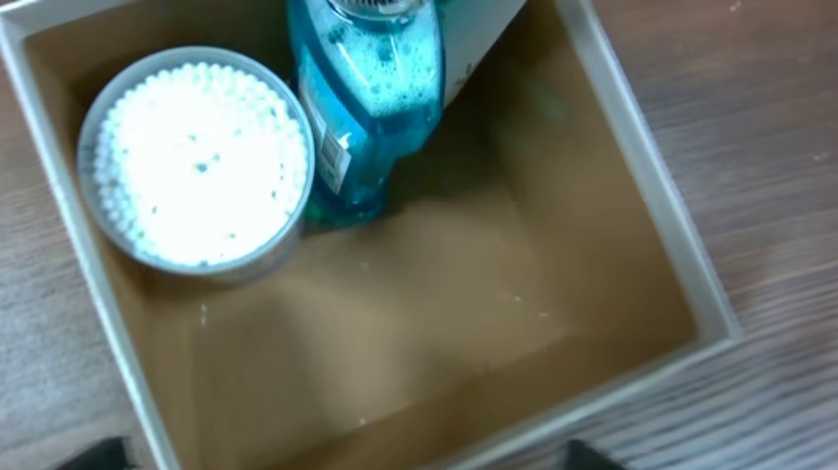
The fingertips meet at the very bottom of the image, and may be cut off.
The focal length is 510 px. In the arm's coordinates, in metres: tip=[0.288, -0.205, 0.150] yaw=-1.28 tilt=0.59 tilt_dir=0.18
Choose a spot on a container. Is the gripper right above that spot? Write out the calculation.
Container: at (225, 269)
Going straight down, the gripper lands at: (320, 393)
Offset right in the picture ~ -0.036 m
Offset up in the picture ~ 0.048 m
Picture right, in the arm's axes = (cos(yaw), sin(yaw)) = (cos(-1.28), sin(-1.28)) = (0.287, -0.958)
Picture up, in the arm's axes = (-sin(yaw), cos(yaw)) = (0.958, 0.287)
Move = offset right * picture right + offset up * picture up = -0.036 * (0.287, -0.958) + 0.048 * (0.958, 0.287) = (0.036, 0.048) m
Target = tip + move = (0.288, -0.205) + (0.036, 0.048) = (0.324, -0.157) m
Distance to move = sqrt(0.036**2 + 0.048**2) = 0.060 m
Lined up (within 0.02 m)? 0.060 >= 0.02, so no
